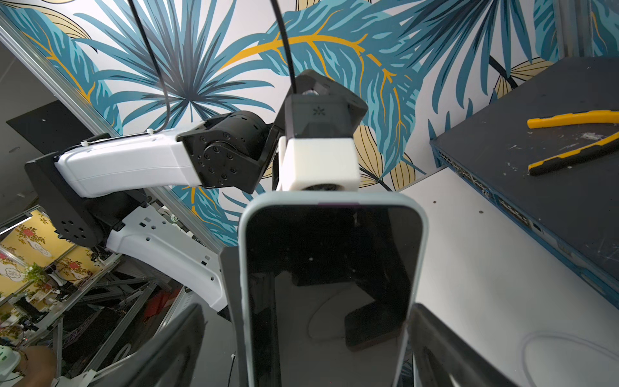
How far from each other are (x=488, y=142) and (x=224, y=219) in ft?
2.332

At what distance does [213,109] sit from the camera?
0.554 m

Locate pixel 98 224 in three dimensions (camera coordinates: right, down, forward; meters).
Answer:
(-0.252, 0.039, 0.265)

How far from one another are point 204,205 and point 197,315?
66.5 cm

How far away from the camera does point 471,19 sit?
1.481ft

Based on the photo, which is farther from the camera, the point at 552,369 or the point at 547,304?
the point at 547,304

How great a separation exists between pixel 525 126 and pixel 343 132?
19.14 inches

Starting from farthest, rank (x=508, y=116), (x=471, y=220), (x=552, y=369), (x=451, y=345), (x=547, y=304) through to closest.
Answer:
(x=508, y=116) > (x=471, y=220) > (x=547, y=304) > (x=552, y=369) > (x=451, y=345)

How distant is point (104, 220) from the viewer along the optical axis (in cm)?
26.4

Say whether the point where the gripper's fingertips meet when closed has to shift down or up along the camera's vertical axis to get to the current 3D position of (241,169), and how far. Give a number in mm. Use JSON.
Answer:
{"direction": "up", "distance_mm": 68}

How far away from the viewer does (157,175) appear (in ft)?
0.758

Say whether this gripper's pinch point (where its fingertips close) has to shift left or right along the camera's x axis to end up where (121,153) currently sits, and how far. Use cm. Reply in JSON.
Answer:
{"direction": "left", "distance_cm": 18.8}

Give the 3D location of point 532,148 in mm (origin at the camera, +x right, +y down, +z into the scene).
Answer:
(374, -64, 356)

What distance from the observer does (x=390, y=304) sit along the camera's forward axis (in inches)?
3.59

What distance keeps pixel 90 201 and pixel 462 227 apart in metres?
0.548

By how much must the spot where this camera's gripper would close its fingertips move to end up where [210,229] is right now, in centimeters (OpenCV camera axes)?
(-32.0, 7.1, 64.3)

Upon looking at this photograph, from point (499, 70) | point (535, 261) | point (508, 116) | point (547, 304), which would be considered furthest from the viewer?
point (499, 70)

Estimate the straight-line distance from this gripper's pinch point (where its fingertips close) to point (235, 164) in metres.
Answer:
0.141

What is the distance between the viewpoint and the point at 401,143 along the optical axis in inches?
22.62

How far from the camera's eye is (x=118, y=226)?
275mm

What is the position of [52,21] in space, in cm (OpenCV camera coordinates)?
(-56.8, -35.6, 48.7)

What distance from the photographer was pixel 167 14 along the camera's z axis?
467 mm

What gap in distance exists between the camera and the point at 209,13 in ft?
1.518

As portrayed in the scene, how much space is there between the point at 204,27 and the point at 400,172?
22.91 inches

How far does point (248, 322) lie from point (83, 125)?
82.7 centimetres

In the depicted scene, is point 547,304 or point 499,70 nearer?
point 547,304

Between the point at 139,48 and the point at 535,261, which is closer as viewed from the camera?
the point at 535,261
